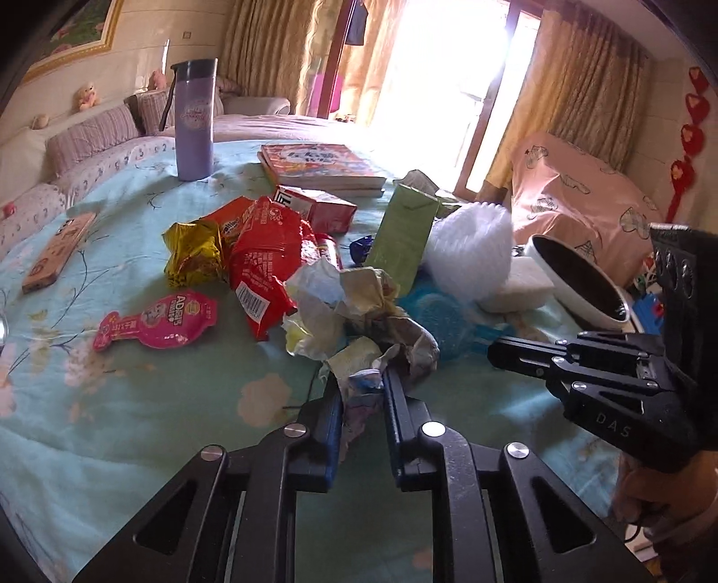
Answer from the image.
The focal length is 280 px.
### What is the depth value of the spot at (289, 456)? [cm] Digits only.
7

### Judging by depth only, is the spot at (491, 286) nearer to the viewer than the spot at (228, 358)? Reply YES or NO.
NO

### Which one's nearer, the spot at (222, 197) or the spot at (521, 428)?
spot at (521, 428)

